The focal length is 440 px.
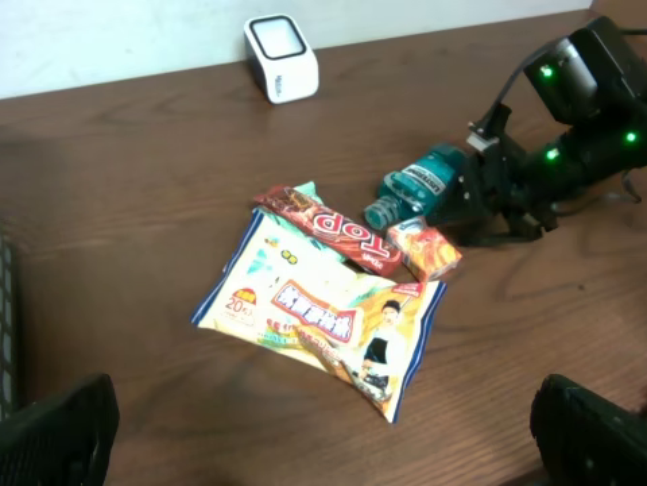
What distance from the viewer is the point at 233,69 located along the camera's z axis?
747 millimetres

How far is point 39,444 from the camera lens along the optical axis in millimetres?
75

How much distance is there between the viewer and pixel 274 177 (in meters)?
0.585

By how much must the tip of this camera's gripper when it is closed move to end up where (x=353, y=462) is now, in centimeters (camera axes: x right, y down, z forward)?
(2.7, 15.3, 27.7)

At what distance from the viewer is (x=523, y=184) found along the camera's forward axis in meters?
0.416

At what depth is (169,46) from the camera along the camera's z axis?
2.317ft

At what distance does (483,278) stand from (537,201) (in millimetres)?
122

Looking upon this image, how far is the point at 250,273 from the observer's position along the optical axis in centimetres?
43.4

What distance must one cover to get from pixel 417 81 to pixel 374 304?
0.489 metres

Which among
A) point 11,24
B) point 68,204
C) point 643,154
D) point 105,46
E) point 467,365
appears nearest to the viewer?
point 643,154

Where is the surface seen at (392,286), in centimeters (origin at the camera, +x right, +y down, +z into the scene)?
(6.8, 4.3, 42.9)

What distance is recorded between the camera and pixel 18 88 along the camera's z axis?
0.661 m

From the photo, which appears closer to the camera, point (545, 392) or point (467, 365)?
point (545, 392)

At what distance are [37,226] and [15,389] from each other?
22.0 cm

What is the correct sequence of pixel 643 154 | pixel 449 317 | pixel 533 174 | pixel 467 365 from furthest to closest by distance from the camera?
pixel 449 317 → pixel 467 365 → pixel 533 174 → pixel 643 154

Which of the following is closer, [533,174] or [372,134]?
[533,174]

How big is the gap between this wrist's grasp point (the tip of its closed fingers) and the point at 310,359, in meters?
0.331

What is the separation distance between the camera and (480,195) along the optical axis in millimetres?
419

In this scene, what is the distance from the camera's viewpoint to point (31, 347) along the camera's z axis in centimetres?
41.6

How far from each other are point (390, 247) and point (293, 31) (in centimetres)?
41.0

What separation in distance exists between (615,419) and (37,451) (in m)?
0.098

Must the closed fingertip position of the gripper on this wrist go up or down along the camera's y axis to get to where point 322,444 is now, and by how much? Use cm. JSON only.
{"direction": "down", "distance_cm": 14.2}

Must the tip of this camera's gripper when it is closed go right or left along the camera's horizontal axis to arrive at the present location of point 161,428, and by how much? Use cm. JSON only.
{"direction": "left", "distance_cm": 14.0}

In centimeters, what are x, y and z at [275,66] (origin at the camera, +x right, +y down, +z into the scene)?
(-7.2, -26.2, 65.2)

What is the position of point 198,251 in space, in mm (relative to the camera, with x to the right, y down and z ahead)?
(-142, 10, 500)

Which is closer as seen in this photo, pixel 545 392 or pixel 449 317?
pixel 545 392

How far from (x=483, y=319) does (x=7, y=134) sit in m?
0.674
